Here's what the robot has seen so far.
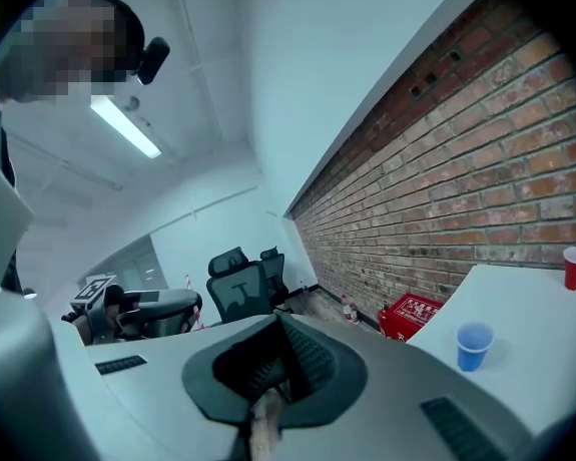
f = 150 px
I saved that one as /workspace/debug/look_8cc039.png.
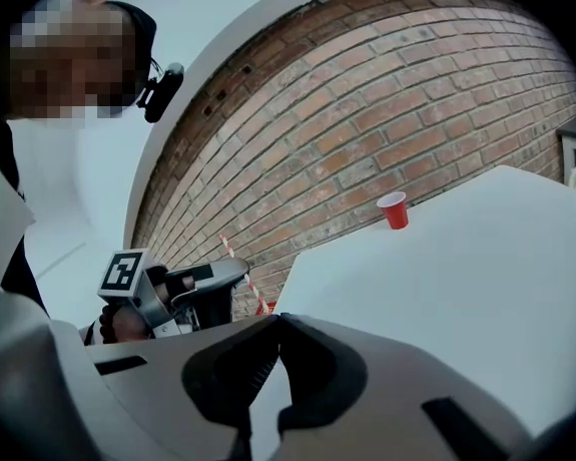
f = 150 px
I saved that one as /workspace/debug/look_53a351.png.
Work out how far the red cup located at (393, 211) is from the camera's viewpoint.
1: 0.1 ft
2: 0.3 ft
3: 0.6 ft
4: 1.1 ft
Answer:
4: 1.1 ft
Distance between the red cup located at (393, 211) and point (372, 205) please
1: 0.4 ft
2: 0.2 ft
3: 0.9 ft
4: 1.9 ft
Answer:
1: 0.4 ft
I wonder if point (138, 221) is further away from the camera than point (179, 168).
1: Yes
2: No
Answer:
1: Yes
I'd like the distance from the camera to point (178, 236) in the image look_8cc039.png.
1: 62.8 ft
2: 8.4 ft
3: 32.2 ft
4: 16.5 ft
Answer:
2: 8.4 ft
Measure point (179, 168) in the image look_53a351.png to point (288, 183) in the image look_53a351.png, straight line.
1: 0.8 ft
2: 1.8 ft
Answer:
2: 1.8 ft
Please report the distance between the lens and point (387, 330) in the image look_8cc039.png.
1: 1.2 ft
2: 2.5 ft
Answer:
2: 2.5 ft
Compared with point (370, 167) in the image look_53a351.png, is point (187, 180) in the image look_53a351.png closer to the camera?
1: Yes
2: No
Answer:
2: No
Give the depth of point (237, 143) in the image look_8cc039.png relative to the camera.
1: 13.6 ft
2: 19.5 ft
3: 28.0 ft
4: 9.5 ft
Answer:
4: 9.5 ft
